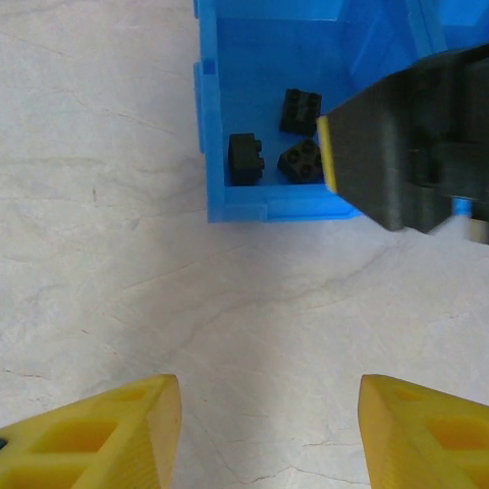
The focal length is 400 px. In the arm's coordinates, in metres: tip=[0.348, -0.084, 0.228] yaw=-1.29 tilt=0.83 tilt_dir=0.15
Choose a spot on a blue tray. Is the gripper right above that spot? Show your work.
Blue tray: at (264, 48)
Spot straight below the gripper: (227, 399)
Offset right in the image ≈ 0.026 m
Offset up in the image ≈ 0.315 m
Image right, in the arm's axes = (cos(yaw), sin(yaw)) = (cos(-1.29), sin(-1.29)) = (0.277, -0.961)
Image up, in the arm's axes = (-sin(yaw), cos(yaw)) = (0.961, 0.277)
Move = offset right × image right + offset up × image up = 0.026 × (0.277, -0.961) + 0.315 × (0.961, 0.277) = (0.310, 0.062) m
Target = tip + move = (0.348, -0.084) + (0.310, 0.062) = (0.658, -0.022) m
Distance to move = √(0.310² + 0.062²) = 0.316 m
Lined up (within 0.02 m)? 0.316 ≥ 0.02, so no
